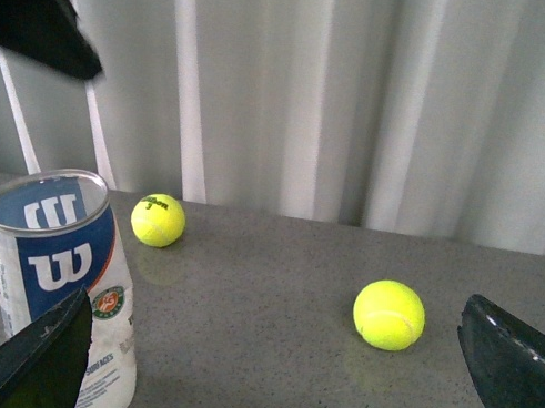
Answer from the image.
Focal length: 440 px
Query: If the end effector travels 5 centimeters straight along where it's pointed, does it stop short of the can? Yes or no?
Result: Yes
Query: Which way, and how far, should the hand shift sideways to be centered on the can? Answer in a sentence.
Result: I'd say 10.4 centimeters to the left.
